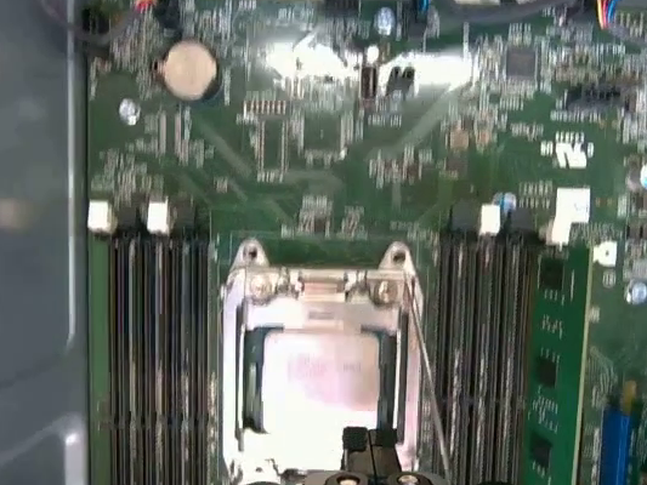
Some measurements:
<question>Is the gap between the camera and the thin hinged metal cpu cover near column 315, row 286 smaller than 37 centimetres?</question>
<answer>yes</answer>
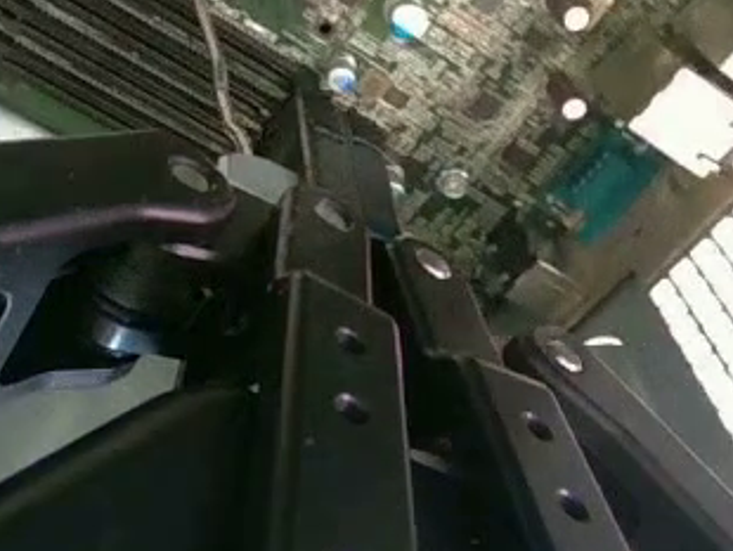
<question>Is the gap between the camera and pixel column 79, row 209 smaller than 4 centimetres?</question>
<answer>no</answer>
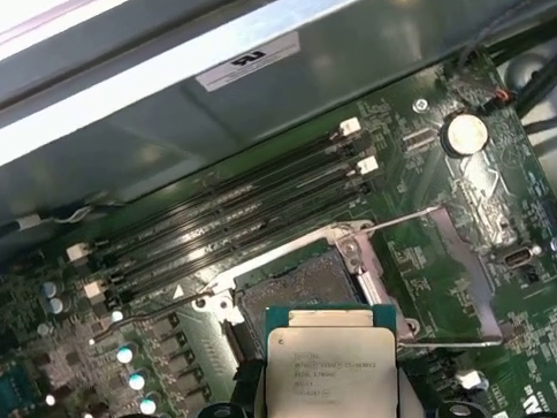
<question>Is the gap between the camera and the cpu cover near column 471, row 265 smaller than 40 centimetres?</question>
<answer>yes</answer>
